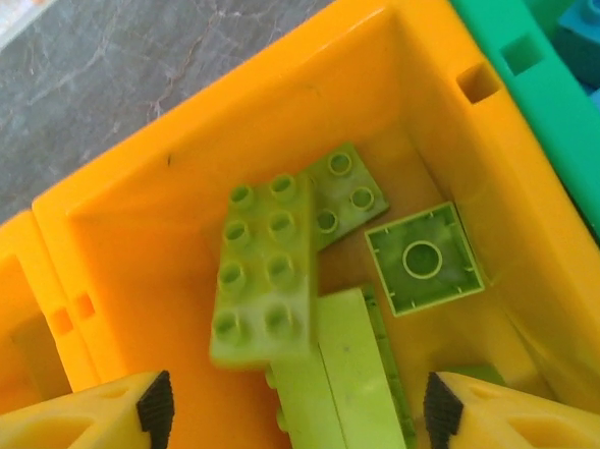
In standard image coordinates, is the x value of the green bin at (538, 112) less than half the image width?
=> No
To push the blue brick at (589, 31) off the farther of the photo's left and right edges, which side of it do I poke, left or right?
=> Right
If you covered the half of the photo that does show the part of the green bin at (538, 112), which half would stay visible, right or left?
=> Left
